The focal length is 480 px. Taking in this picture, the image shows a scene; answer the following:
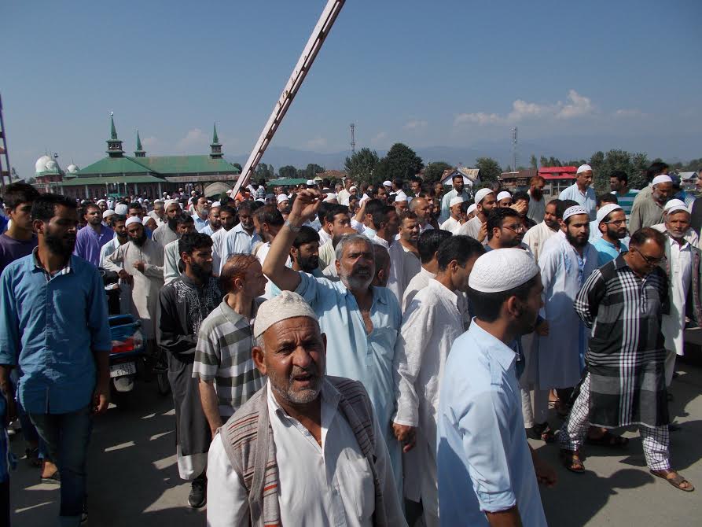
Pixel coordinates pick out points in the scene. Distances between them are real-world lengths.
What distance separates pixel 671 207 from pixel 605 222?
571 millimetres

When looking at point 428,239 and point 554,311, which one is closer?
point 428,239

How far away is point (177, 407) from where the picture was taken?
11.4 ft

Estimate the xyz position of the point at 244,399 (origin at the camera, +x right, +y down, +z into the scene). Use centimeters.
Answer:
(-64, 82, 294)

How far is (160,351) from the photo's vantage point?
17.4ft

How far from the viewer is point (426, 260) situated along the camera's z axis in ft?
11.8

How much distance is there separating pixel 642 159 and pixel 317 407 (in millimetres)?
32140

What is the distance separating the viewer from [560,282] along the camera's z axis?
4.39 metres

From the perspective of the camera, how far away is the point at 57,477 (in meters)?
3.93

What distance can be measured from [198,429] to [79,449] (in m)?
0.72

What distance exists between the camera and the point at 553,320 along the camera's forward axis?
440 cm

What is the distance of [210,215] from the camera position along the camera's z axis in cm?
780

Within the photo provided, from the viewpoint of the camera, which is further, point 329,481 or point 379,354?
point 379,354

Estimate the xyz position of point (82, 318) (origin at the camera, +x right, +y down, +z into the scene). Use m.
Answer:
(-1.71, 0.35, 3.09)

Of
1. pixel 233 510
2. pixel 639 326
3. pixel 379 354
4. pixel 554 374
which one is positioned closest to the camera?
pixel 233 510

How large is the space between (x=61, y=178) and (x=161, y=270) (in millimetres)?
75196

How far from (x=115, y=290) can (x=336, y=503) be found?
587cm

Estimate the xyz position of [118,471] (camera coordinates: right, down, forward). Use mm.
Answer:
(-1967, 1758, 4090)

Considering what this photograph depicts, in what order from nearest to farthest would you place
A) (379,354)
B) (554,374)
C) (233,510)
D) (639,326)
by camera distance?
(233,510) < (379,354) < (639,326) < (554,374)

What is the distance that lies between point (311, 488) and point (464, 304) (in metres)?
1.87

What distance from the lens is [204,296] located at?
3.61 meters

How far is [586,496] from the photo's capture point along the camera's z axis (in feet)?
11.4

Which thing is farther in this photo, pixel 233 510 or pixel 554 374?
pixel 554 374
